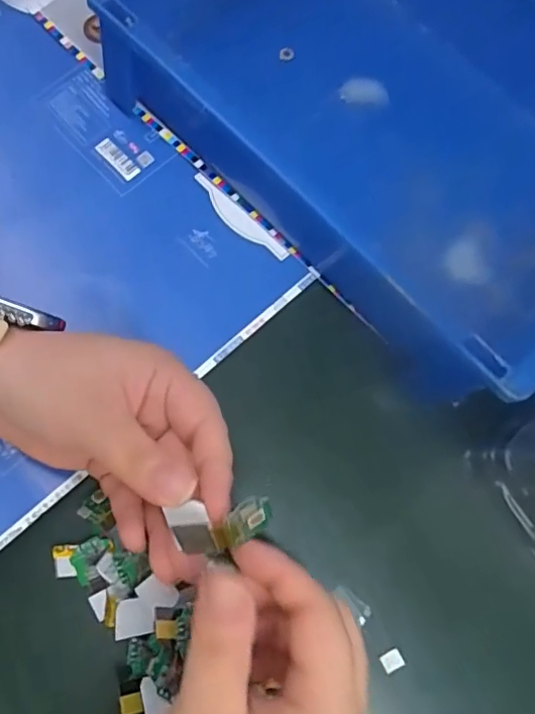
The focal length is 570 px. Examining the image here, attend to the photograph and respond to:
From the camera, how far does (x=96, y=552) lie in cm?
28.8

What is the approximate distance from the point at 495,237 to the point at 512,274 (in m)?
0.03

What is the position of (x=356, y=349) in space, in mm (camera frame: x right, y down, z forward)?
(45, -5, 350)

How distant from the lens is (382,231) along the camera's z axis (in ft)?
1.10

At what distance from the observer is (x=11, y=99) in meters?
0.35

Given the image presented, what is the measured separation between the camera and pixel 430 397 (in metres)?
0.35

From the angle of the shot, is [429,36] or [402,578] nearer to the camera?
[402,578]

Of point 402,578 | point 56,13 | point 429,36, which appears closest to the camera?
point 402,578

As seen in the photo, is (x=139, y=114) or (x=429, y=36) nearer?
(x=139, y=114)

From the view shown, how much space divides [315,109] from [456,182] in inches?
3.86

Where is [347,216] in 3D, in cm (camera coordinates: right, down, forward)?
(3.8, -7.8, 32.6)

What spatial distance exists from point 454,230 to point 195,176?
6.21 inches

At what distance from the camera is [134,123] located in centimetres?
35.7

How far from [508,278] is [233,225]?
161mm

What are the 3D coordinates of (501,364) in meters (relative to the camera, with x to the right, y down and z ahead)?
(0.100, 0.002, 0.287)

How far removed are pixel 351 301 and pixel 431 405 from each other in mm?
73

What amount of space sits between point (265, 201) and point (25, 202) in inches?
5.98

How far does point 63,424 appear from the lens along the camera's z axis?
0.748 feet

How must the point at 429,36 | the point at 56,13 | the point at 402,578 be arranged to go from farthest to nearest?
the point at 429,36
the point at 56,13
the point at 402,578

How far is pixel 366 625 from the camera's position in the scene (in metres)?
0.32

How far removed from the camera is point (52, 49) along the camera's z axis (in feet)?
1.18

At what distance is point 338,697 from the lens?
208mm
